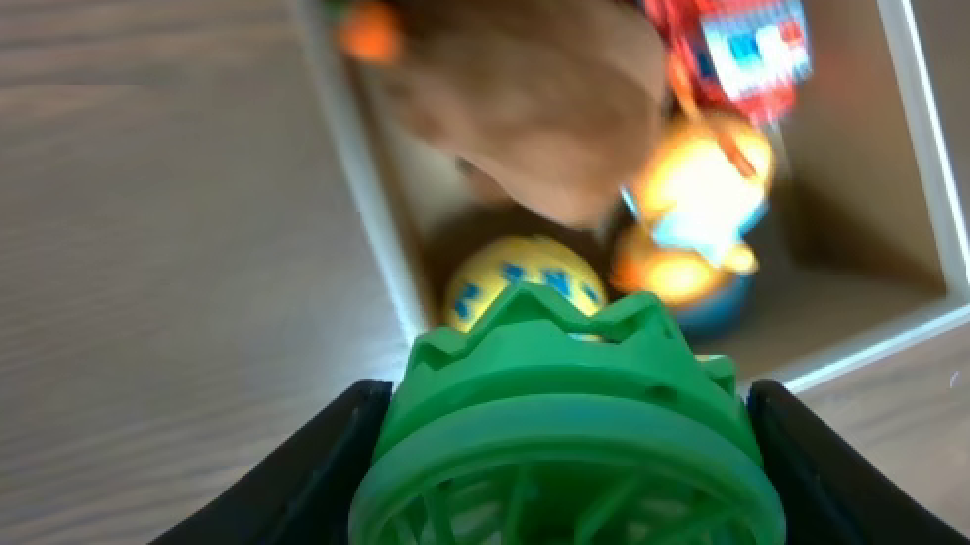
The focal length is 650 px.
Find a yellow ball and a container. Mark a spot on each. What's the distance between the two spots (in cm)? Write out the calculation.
Yellow ball: at (539, 260), depth: about 24.4 cm
Container: at (864, 288), depth: about 26.5 cm
Difference in the image plane: about 13.5 cm
Depth difference = 26.5 - 24.4 = 2.1 cm
Distance = sqrt(difference in the image plane^2 + depth difference^2) = sqrt(13.5^2 + 2.1^2) = 13.7 cm
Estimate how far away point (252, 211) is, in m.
0.28
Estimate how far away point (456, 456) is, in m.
0.07
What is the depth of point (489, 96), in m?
0.21
